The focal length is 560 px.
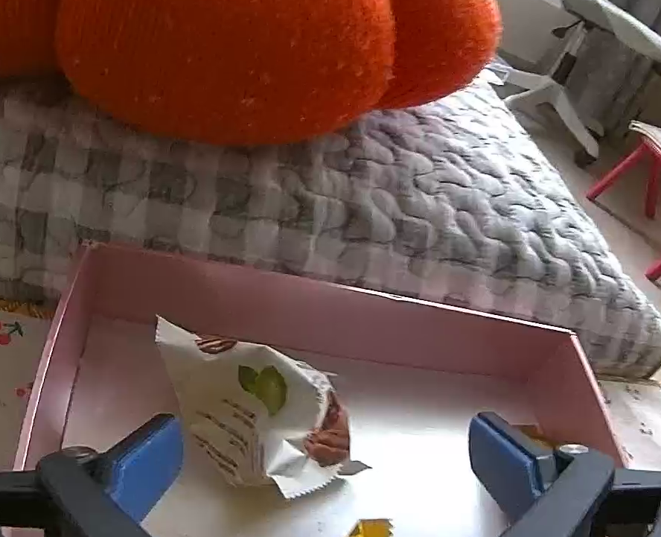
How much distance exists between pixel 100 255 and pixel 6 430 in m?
0.083

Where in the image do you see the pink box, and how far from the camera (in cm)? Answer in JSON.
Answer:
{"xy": [330, 308], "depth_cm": 25.5}

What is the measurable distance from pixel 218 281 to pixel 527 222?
0.188 metres

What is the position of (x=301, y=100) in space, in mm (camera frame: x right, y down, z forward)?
(-12, -67, 216)

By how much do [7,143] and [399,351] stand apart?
0.706 feet

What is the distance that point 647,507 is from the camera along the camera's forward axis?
8.0 cm

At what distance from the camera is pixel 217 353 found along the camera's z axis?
0.183 meters

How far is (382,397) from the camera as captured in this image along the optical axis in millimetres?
266

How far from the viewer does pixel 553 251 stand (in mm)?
318

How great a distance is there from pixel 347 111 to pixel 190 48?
0.073 metres

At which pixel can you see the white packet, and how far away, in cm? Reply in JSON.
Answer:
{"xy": [256, 420], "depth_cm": 18.6}

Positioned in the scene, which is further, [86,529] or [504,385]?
[504,385]

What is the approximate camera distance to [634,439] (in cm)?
31.2

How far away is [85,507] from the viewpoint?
74mm

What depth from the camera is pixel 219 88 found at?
0.664 ft

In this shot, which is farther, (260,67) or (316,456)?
(260,67)

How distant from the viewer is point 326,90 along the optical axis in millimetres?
215

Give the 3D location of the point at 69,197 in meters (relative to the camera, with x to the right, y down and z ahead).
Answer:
(-0.116, -0.032, 0.226)
